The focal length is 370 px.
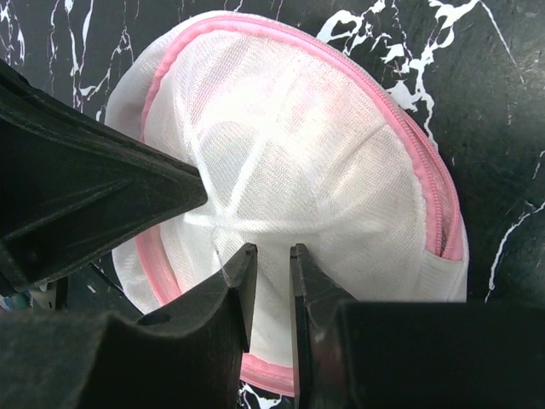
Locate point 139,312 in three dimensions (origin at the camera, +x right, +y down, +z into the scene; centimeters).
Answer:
(-9.8, 7.9, 27.5)

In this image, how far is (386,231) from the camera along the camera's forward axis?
126 mm

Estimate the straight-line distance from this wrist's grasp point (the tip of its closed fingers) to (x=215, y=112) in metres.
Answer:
0.061

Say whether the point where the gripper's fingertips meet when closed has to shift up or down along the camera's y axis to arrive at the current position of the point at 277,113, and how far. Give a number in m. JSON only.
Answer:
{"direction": "up", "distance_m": 0.053}

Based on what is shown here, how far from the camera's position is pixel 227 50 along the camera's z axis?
14.4cm

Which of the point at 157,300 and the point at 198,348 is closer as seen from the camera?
the point at 198,348

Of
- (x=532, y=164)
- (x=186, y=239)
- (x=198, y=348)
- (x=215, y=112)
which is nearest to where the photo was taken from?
(x=198, y=348)

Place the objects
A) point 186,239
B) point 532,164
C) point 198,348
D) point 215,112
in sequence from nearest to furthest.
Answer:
point 198,348, point 532,164, point 215,112, point 186,239

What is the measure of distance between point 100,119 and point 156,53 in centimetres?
12.2

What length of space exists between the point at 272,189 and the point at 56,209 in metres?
0.080

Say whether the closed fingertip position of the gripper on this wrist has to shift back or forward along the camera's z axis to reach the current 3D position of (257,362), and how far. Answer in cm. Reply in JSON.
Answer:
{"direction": "forward", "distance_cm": 2.2}

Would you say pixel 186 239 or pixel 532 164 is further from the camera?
pixel 186 239

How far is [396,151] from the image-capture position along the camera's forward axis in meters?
0.121

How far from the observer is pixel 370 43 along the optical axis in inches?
5.63

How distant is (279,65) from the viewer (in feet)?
0.445

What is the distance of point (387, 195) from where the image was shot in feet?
0.406

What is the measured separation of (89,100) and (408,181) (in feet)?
0.785

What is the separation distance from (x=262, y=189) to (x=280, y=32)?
0.189 feet

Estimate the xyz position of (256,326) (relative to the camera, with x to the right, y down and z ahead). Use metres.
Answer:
(-0.007, 0.054, 0.164)

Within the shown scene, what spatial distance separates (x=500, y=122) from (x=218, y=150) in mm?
105

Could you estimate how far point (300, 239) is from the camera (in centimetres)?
14.2

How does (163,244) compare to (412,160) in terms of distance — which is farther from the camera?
(163,244)

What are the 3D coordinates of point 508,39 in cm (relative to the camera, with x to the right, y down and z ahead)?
(7.7, -5.4, 11.6)

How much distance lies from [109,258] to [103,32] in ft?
0.523

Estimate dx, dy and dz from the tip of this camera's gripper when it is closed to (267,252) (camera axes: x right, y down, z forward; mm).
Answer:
(-2, 0, 1)

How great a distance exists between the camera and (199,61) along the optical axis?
152 mm

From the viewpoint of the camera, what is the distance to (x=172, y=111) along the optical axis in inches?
6.55
